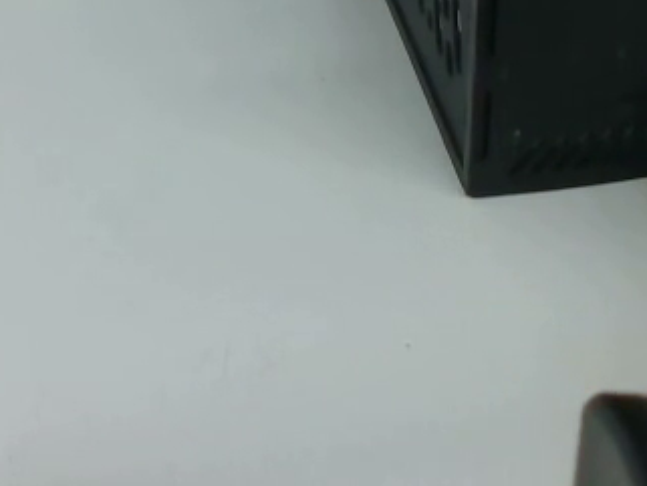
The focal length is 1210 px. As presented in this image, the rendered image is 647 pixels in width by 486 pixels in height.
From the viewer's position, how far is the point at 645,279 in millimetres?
382

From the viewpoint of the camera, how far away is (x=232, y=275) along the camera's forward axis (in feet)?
1.28

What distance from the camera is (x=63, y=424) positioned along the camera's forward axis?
344mm

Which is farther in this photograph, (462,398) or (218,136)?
(218,136)

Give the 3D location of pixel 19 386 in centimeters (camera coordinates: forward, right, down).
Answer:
(35.6, -9.0, 4.3)

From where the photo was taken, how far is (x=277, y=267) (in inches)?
15.43

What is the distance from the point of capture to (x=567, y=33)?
0.37 metres

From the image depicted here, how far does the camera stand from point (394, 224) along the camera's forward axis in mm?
405

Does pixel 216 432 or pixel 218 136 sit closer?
pixel 216 432

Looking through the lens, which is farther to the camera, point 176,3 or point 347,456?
point 176,3

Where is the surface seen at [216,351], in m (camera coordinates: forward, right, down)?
(0.364, -0.032, 0.033)

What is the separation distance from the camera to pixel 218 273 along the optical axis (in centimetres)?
39.0

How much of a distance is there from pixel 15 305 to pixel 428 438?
0.14 m

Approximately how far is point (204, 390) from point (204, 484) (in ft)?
0.11

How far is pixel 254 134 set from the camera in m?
0.44

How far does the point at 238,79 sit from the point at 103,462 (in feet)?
0.61

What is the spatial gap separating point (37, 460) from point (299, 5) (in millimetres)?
247
